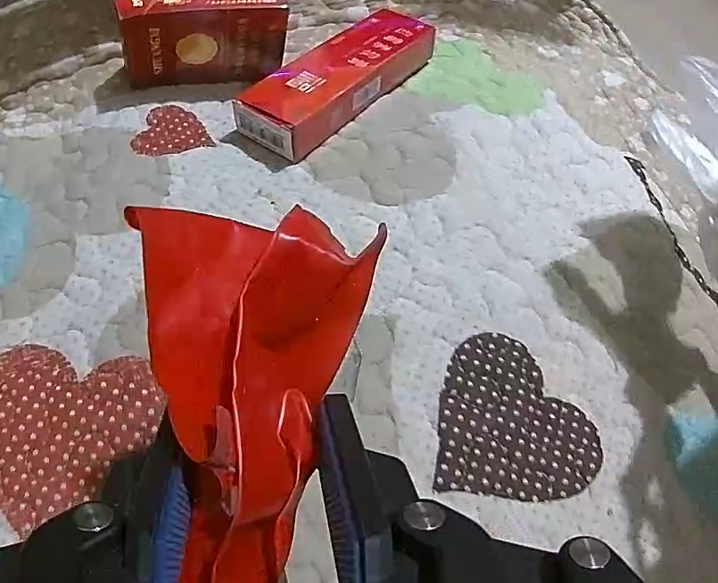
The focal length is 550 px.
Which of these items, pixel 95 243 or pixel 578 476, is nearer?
pixel 578 476

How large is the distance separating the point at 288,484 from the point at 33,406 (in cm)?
14.1

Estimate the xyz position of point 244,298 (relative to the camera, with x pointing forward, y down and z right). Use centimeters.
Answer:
(10.2, 0.1, -2.1)

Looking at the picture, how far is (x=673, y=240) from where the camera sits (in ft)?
0.911

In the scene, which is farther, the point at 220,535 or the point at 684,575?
the point at 684,575

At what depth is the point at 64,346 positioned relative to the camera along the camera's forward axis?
198 mm

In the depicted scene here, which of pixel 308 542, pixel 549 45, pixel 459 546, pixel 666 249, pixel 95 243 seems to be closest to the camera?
pixel 459 546

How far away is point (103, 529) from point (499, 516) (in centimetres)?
16.0

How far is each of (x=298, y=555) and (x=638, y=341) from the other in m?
0.181

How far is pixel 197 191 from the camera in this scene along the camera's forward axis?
246mm

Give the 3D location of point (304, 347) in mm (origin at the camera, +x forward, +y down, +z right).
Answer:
(113, 12, -11)

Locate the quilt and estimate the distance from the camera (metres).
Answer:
[531, 227], 0.265 metres

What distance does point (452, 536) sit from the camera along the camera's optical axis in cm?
7.4

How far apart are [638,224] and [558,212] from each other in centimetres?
5.3

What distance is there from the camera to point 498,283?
247 mm

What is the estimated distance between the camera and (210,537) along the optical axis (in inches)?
3.69

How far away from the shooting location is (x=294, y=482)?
10.1 cm

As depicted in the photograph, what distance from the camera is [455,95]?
1.008 feet

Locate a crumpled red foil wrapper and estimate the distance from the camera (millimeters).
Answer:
(255, 337), 104 millimeters
